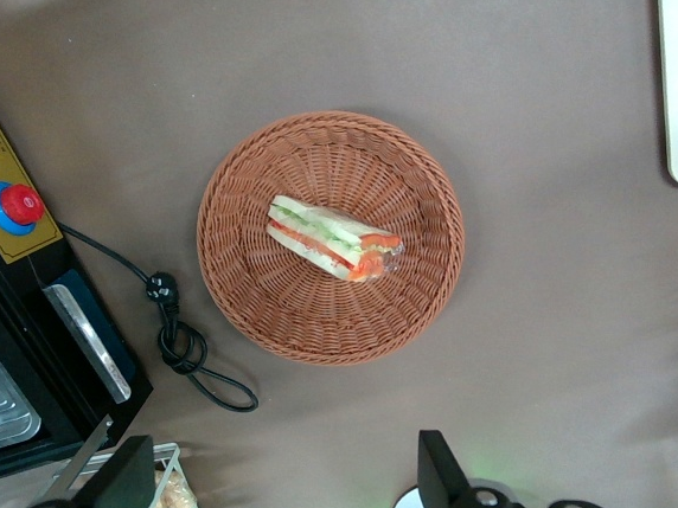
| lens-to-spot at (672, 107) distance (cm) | 49.9 |
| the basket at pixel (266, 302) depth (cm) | 56.0 |
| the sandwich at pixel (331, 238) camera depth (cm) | 46.3 |
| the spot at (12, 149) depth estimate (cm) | 51.2 |
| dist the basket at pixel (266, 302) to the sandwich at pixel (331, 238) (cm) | 14.7 |
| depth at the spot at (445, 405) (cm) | 61.9 |
